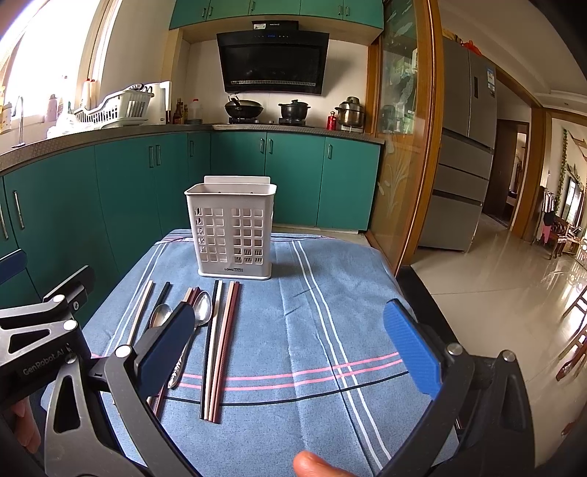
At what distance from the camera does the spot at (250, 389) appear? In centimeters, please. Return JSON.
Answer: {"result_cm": 21.3}
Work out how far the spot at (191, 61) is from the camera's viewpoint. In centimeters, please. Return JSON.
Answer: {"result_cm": 160.2}
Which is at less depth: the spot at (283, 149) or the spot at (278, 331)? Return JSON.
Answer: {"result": "spot at (278, 331)"}
